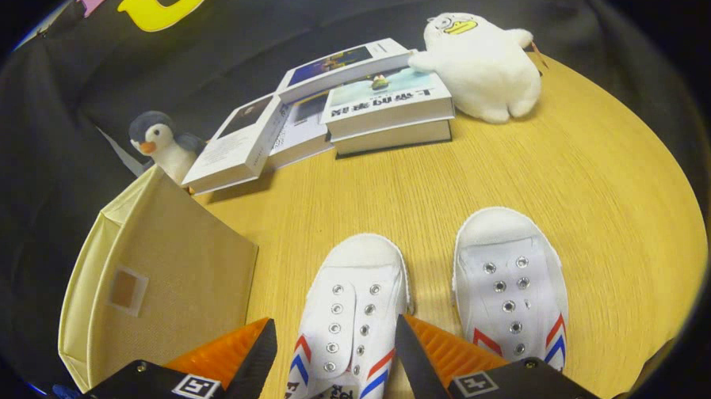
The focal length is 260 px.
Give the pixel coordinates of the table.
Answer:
(613, 186)

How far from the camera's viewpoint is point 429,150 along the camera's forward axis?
12.82 inches

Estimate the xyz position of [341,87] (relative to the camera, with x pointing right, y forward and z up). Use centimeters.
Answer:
(-2.0, 39.3, 21.3)

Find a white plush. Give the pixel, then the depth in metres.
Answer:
(483, 64), 0.257 metres

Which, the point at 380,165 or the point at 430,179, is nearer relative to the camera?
the point at 430,179

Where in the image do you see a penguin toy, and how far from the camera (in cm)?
[161,144], 40.6 cm

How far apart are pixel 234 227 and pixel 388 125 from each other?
0.928ft

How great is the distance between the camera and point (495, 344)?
12.0cm

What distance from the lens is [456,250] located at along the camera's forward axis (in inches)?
7.27

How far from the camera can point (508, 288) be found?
143 millimetres

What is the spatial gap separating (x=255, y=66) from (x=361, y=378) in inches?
31.88

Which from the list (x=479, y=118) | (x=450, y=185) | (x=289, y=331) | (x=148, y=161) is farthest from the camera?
(x=148, y=161)

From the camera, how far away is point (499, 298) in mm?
141

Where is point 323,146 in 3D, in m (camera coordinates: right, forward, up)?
(-0.050, 0.402, 0.096)

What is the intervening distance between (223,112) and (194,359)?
85.0cm

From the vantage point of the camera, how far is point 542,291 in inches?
5.13

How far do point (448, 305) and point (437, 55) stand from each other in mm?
351

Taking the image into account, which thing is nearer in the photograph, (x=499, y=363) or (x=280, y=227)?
(x=499, y=363)

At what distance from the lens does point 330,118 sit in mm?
325

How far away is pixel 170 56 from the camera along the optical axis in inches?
20.59
